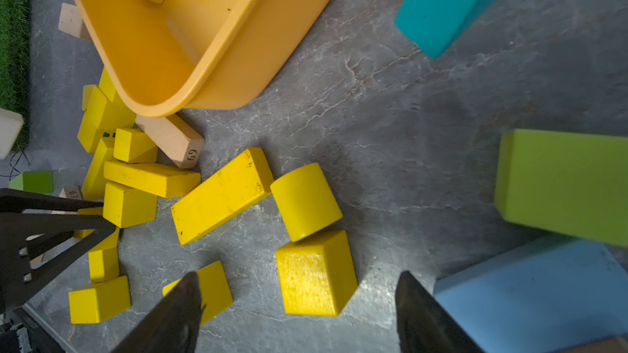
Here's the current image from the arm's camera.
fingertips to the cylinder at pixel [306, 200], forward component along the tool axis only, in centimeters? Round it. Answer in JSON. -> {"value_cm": 5}
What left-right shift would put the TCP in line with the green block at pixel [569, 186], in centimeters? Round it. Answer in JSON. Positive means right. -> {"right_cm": 9}
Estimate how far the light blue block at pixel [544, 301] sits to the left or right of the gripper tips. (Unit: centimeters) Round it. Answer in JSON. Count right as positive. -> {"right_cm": 9}
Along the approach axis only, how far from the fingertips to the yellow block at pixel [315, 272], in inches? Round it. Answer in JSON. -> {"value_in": 1}
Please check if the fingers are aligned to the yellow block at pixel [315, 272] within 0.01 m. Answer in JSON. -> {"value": false}
